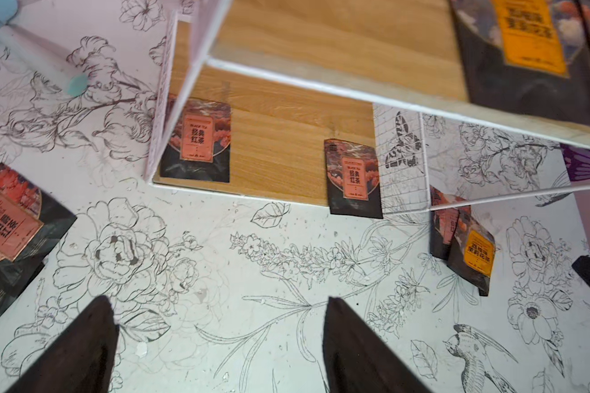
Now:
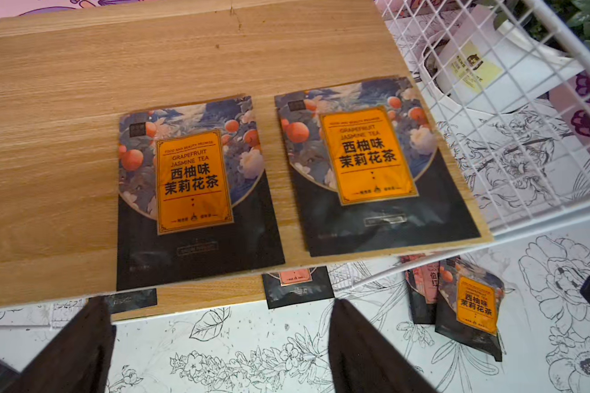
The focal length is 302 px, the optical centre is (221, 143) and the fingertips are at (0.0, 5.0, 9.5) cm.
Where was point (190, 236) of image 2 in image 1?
[533, 77]
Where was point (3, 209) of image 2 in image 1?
out of view
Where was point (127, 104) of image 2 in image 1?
out of view
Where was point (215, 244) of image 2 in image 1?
[555, 93]
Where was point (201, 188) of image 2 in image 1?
[540, 36]
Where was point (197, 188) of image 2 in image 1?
[535, 34]
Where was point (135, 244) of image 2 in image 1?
[478, 66]
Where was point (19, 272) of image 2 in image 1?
[368, 49]
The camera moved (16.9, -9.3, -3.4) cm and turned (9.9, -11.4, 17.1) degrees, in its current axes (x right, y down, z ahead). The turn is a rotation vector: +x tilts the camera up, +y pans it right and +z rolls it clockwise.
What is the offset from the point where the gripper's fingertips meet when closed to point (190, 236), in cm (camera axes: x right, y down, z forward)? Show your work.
Same point in image 1: (533, 77)
Lens distortion: small
Without the rotation = (533, 77) rotated by (-9.9, 11.4, -17.1) degrees = (629, 4)
Shift in x = 629 − 190 = 439 px
Pixels from centre = 629 − 221 = 408 px
Depth = (focal length × move right − pixels from centre × move ahead) / shift = (302 × 16.9 − 408 × (-3.4)) / 439 = (5103.8 − (-1387.2)) / 439 = 6491 / 439 = 14.8 cm
Right of the camera ≈ -1.5 cm
Down from the camera ≈ 4.3 cm
Offset = (right, down, depth) − fingertips = (-1.5, 4.3, 14.8) − (0.0, 5.0, 9.5) = (-1.5, -0.7, 5.3) cm
Would the fingertips close on that exact spot? no
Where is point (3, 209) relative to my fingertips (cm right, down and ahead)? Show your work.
Same point in image 1: out of view, so can't triangulate
Depth by eye ≈ 16.1 cm
Right of the camera ≈ -11.6 cm
Down from the camera ≈ 3.3 cm
Offset = (right, down, depth) − fingertips = (-11.6, 3.3, 16.1) − (0.0, 5.0, 9.5) = (-11.6, -1.7, 6.6) cm
Would the fingertips close on that exact spot? no
